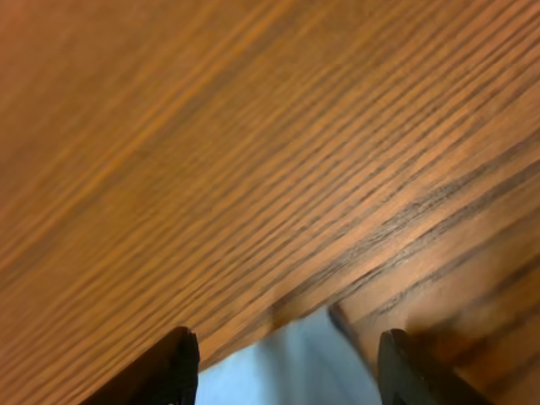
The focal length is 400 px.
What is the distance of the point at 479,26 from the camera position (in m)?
0.115

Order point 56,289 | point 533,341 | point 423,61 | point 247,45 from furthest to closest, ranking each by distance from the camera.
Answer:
point 56,289
point 247,45
point 423,61
point 533,341

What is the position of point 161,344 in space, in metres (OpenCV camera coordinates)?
(-0.022, 0.029, 0.082)

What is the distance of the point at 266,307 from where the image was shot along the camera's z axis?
131 mm

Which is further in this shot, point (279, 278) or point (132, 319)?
point (132, 319)

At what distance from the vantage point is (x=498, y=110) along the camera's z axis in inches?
4.30

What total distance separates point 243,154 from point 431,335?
8.5 cm

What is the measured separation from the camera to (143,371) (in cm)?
7.0

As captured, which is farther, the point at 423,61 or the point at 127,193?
the point at 127,193

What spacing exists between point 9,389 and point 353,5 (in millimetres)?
212

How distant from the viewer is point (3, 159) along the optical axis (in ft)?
0.685

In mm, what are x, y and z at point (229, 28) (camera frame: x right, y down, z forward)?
(-16, -69, 157)

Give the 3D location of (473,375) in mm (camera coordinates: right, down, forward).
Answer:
(54, 46, 102)

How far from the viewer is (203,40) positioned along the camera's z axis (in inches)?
6.39

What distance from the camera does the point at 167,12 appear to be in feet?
0.571

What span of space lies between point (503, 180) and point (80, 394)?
171mm

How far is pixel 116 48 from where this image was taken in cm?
18.5

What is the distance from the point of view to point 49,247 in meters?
0.182

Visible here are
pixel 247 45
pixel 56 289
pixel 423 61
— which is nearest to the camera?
pixel 423 61

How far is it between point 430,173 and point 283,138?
0.165ft

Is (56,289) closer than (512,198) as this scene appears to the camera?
No

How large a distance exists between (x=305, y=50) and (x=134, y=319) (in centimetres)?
11.9

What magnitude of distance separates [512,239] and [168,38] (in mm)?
151
